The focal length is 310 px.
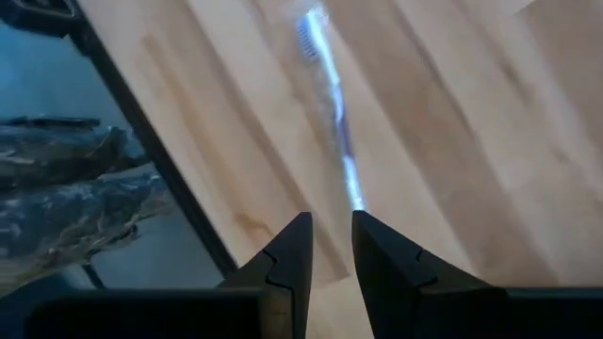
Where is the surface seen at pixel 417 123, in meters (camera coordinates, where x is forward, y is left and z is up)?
(0.213, -0.077, 0.032)

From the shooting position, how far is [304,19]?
0.221 metres

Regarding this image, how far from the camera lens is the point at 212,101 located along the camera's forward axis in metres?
0.256

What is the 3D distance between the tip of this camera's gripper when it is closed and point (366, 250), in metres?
0.024

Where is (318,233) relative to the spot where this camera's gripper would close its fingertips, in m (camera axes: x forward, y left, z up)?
(0.143, 0.001, -0.034)

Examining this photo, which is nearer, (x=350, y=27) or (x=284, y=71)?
(x=350, y=27)

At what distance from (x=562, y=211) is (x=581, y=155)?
0.037 m

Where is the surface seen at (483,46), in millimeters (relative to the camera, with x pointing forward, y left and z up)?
(192, -112, 78)

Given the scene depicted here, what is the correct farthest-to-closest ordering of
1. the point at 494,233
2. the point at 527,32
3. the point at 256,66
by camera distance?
the point at 256,66 > the point at 494,233 > the point at 527,32

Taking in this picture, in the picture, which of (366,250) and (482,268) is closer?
(366,250)

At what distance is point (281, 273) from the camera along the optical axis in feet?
0.205

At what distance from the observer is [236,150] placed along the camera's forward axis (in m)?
0.259

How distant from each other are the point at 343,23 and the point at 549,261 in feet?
0.711

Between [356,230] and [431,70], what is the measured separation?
0.506 feet

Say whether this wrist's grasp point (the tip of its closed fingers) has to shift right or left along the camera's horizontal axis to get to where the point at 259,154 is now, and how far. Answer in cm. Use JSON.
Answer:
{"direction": "left", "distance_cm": 5.0}

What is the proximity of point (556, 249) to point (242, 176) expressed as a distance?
0.236 metres

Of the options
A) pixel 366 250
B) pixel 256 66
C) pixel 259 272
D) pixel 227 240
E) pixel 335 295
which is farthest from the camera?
pixel 227 240

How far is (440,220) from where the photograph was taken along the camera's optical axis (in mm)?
221

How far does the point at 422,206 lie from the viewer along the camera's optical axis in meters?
0.223

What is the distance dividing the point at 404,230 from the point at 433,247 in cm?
2.4

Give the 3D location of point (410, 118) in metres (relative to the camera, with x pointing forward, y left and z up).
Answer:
(0.213, -0.072, 0.036)

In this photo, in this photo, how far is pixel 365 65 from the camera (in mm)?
215

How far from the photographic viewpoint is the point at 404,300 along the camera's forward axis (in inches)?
2.47

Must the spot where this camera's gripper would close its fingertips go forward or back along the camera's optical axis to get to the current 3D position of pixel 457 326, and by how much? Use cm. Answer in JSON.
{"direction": "back", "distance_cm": 6.4}

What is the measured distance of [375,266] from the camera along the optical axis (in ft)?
0.259

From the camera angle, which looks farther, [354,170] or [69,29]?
[69,29]

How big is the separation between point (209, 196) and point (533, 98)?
0.257 meters
